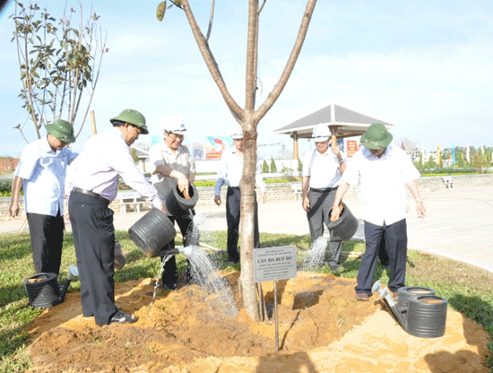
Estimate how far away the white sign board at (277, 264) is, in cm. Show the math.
Endpoints: (253, 264), (296, 264)
True size ≈ 33.6 cm
Size in pixels = 296 − 253 = 43 px
Focal length ≈ 410 px
Depth = focal length × true size / size in pixels = 410 × 33.6 / 43 = 320.4 cm
